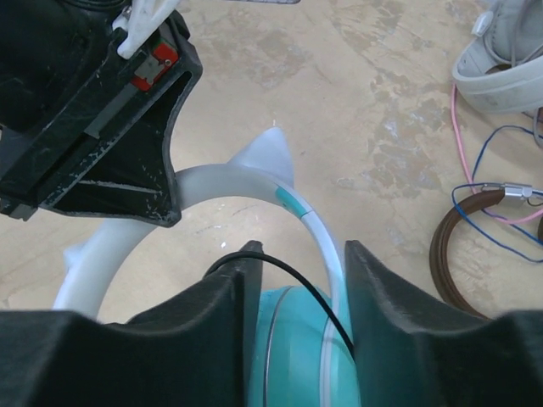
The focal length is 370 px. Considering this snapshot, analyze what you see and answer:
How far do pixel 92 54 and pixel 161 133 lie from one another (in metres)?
0.043

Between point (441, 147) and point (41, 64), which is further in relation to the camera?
point (441, 147)

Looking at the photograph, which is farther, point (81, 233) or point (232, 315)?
point (81, 233)

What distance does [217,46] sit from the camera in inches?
19.45

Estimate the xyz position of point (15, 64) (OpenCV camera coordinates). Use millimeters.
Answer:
(-86, -47, 133)

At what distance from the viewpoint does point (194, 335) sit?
0.206 ft

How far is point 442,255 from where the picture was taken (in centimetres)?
33.9

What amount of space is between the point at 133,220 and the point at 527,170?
40.6cm

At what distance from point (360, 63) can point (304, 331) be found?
15.86 inches

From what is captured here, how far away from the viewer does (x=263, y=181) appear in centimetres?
19.8

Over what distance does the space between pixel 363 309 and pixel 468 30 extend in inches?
19.79

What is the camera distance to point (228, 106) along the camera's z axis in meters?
0.461

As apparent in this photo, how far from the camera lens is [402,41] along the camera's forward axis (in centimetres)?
46.5

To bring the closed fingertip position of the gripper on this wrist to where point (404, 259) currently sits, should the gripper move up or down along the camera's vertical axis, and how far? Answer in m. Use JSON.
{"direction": "down", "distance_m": 0.040}

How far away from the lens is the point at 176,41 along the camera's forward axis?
14.6 cm

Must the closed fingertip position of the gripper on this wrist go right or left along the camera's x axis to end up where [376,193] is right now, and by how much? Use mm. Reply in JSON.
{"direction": "right", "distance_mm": 103}

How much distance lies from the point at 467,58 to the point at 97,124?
16.62 inches

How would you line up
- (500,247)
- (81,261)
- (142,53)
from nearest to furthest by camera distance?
(142,53), (81,261), (500,247)

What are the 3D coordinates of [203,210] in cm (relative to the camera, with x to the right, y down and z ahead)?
(-7.5, 0.8, 41.8)

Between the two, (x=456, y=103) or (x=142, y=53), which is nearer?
(x=142, y=53)

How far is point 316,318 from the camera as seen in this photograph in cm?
14.9

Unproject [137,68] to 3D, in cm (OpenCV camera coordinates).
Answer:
(-4.6, -4.7, 13.4)

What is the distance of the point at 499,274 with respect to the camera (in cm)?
35.5

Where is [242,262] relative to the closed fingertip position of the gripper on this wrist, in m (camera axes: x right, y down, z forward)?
(-0.022, 0.001, -0.032)

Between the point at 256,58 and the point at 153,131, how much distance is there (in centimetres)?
34.5

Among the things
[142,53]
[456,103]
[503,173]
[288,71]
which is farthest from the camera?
[288,71]

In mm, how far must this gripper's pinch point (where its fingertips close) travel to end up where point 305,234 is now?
248
